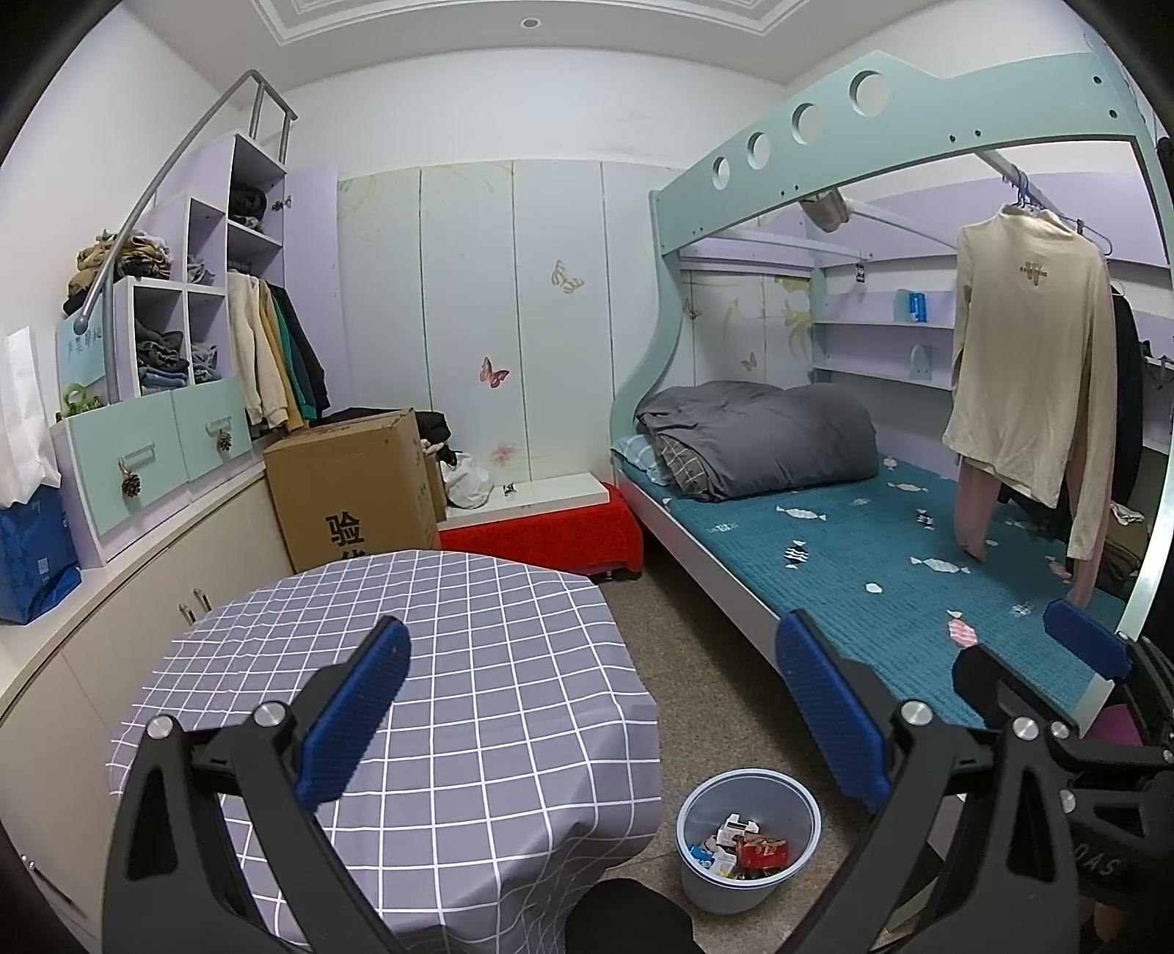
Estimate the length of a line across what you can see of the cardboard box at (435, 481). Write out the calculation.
Real size ~ 25.5 cm
Edges: (430, 454), (443, 520)
Size in pixels = sqrt((443 - 430)**2 + (520 - 454)**2) = 67 px
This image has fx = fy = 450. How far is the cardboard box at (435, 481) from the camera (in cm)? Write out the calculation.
Distance from the camera = focal length * real size / size in pixels = 450 * 25.5 / 67 = 171.3 cm
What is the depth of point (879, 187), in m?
1.385
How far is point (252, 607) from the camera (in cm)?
48.8
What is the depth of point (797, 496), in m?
1.469
